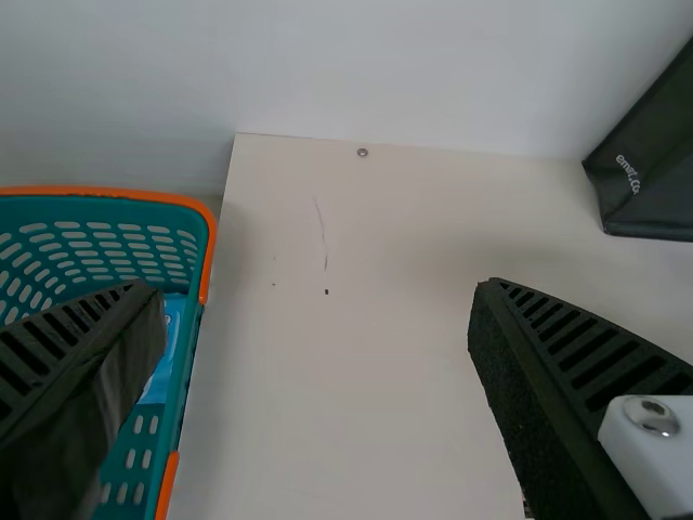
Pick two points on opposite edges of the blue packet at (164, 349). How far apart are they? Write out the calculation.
True span ~ 13.5 cm
Opposite edges: (151, 403), (178, 294)
Span in the image = sqrt((178 - 151)**2 + (403 - 294)**2) = 112 px
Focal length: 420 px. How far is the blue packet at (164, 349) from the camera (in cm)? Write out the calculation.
Depth = focal length * true span / span in the image = 420 * 13.5 / 112 = 50.6 cm
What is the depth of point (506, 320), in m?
0.095
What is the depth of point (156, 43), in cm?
45.1
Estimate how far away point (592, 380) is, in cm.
7.6
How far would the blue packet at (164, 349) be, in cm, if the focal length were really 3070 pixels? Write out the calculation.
Depth = focal length * true span / span in the image = 3070 * 13.5 / 112 = 370.0 cm
